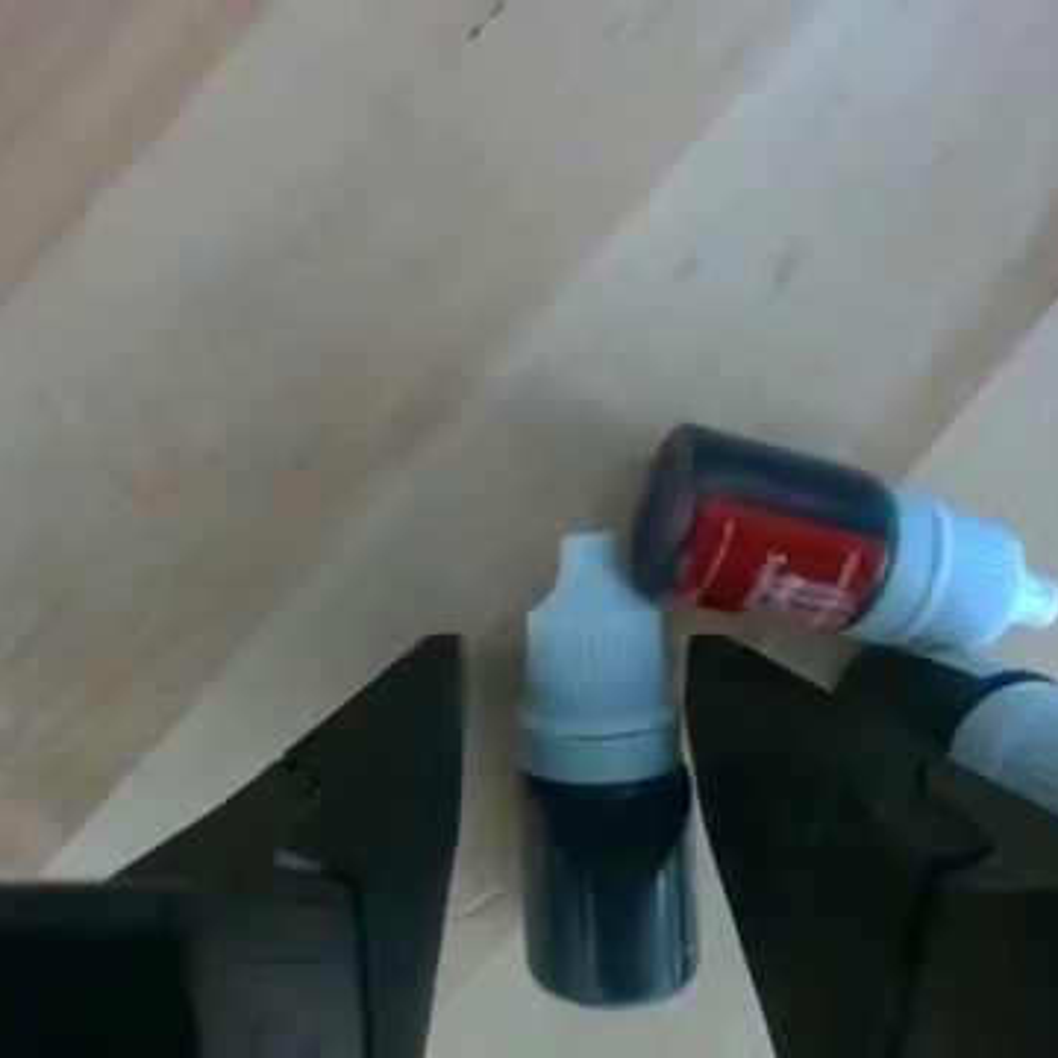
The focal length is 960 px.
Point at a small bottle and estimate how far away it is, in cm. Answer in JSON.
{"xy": [774, 530], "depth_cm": 9.7}
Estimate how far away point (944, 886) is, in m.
0.060
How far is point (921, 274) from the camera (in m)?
0.116
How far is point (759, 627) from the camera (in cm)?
11.4
